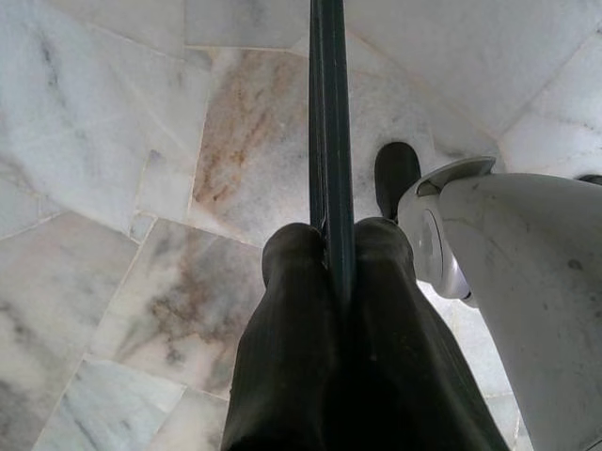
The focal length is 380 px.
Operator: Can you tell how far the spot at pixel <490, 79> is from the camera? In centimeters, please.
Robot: 55.8 centimeters
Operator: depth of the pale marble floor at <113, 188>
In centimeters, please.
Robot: 66.1 centimeters
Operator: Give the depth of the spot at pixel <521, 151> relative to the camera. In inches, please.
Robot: 22.6 inches
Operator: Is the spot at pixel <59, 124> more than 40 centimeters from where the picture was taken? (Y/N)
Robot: Y
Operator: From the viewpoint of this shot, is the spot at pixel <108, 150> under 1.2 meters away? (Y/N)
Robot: Y
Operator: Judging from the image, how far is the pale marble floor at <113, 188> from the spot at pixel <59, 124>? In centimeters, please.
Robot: 14.3 centimeters
